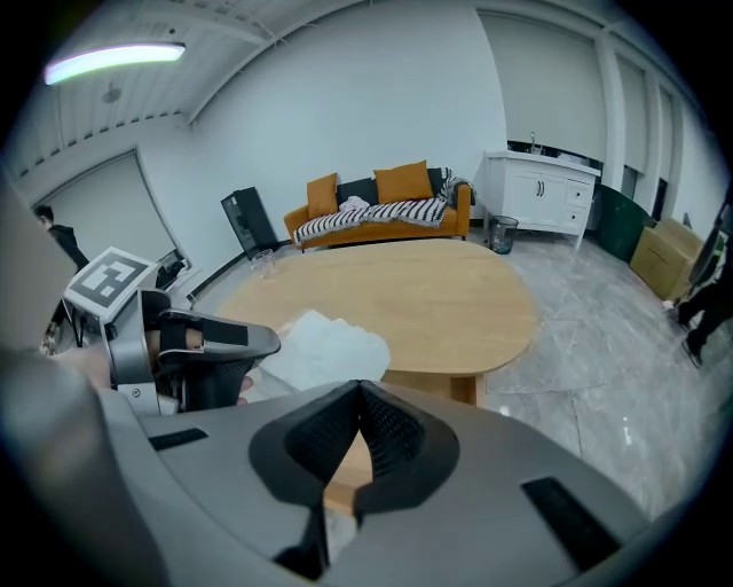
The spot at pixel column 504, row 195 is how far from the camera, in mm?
1038 mm
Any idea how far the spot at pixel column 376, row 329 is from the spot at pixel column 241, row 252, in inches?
138.4 in
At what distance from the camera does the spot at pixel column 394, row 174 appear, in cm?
143.5 cm
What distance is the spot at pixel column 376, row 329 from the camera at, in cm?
33.1 cm
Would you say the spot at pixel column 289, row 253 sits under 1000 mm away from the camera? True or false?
False
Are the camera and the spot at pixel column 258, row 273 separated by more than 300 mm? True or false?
True
